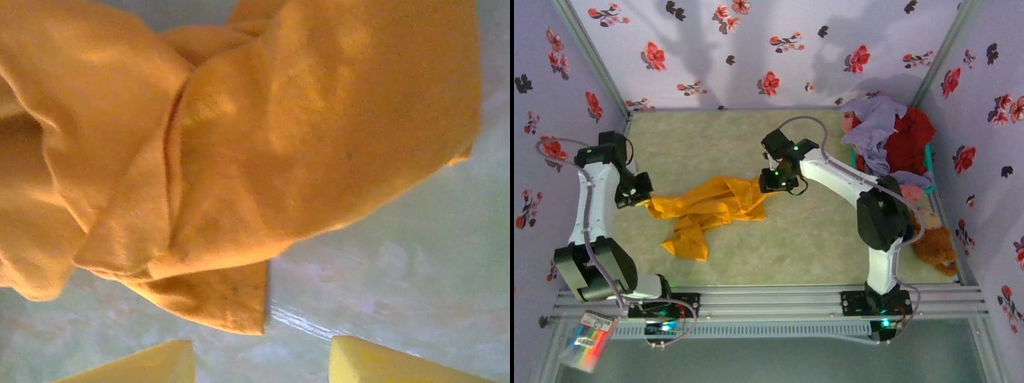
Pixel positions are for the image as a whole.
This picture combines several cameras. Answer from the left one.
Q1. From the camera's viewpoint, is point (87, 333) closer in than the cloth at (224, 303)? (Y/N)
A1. N

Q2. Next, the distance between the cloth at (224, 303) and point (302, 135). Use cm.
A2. about 9.8 centimeters

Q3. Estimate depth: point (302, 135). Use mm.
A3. about 151 millimeters

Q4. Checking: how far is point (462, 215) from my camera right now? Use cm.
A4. about 16.3 centimeters

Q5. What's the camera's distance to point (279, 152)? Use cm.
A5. about 15.4 centimeters

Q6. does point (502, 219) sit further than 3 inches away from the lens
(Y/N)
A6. Y

